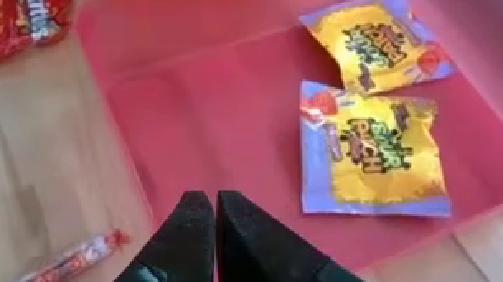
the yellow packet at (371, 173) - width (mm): 79
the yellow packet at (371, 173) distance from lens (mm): 305
